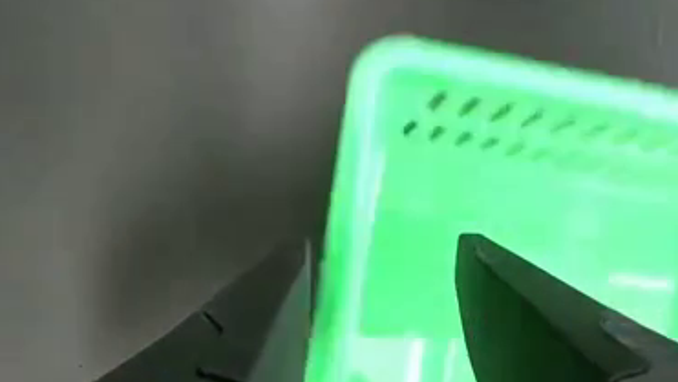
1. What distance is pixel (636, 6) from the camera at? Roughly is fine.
18 cm.
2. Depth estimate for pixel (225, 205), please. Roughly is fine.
16 cm.
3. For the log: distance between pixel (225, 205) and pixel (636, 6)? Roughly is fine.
13 cm.
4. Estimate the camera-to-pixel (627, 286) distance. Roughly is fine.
17 cm.
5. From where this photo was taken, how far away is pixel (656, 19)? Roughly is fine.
18 cm.
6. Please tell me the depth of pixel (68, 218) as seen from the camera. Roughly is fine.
15 cm.
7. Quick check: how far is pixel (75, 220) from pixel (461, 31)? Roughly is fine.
12 cm.
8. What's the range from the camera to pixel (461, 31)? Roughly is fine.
17 cm.
